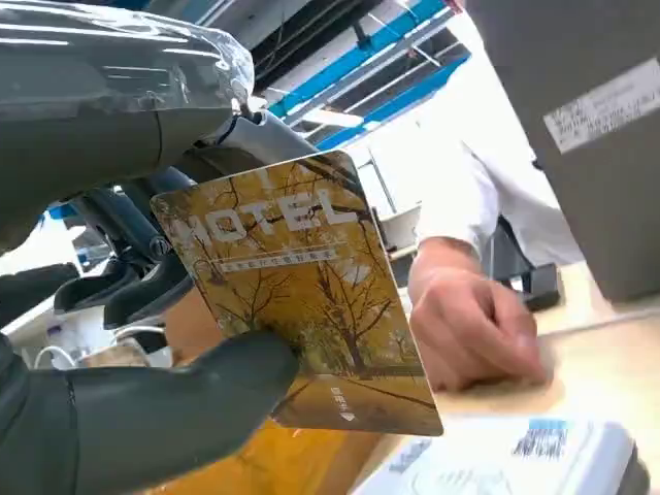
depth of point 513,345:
31 cm
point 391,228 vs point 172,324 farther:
point 391,228
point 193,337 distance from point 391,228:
285 cm
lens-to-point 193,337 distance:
41 cm
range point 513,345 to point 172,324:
29 cm
